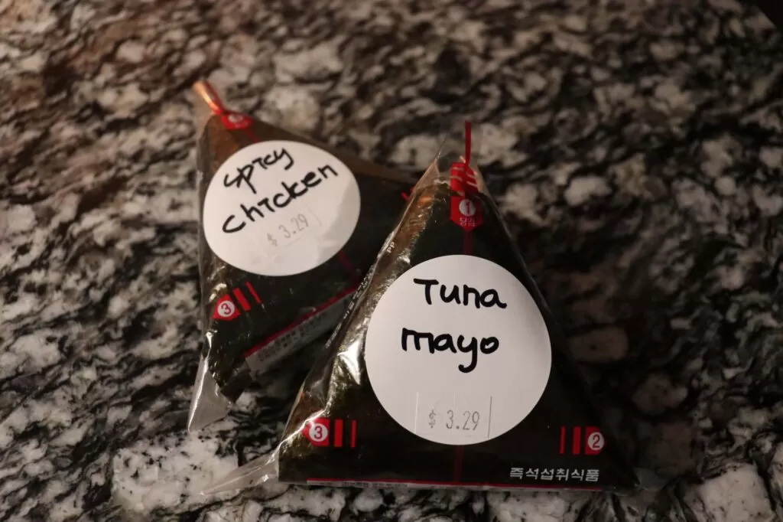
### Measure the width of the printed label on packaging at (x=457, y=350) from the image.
Around 2.0 inches

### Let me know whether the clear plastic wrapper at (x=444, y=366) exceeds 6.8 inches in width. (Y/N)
N

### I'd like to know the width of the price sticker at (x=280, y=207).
Around 1.9 inches

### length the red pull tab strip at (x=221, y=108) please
Around 1.1 inches

